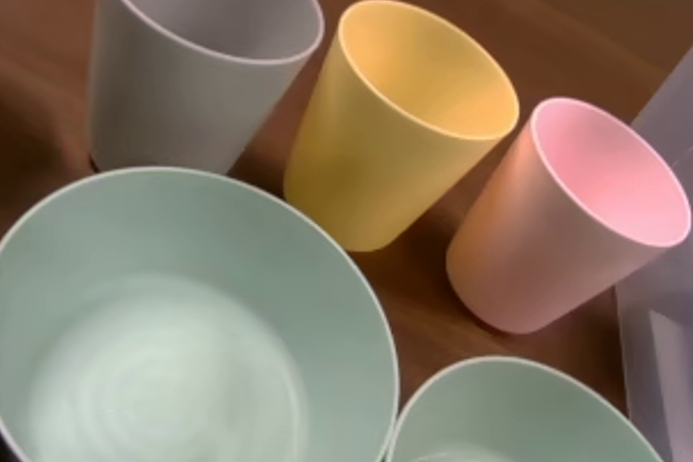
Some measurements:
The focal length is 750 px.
Q: For the pink cup at [579, 211] to end up at the yellow cup at [453, 110], does it shift right or left?
Options: left | right
A: left
Q: Is the pink cup at [579, 211] more than 9.7 cm wide from edge to edge?
Options: No | Yes
A: No
Q: Direction in the image for moving the pink cup at [579, 211] to the yellow cup at [453, 110]? Answer up or down.
Options: down | up
A: up
